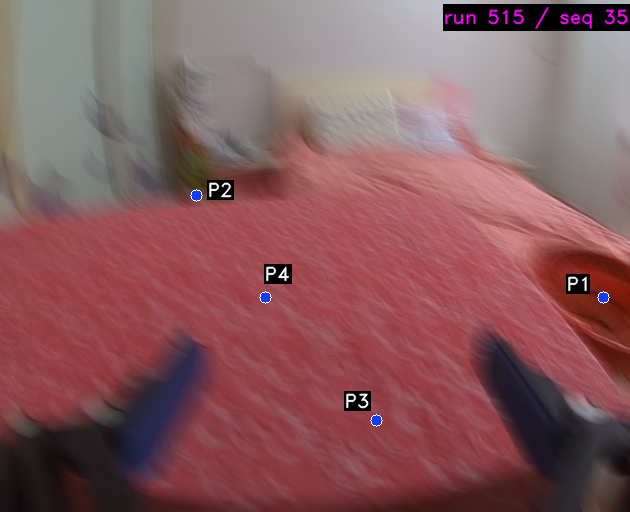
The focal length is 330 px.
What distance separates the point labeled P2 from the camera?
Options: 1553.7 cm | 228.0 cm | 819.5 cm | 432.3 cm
228.0 cm

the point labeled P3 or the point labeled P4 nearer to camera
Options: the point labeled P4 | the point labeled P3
the point labeled P3

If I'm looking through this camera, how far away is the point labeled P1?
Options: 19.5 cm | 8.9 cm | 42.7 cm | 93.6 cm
42.7 cm

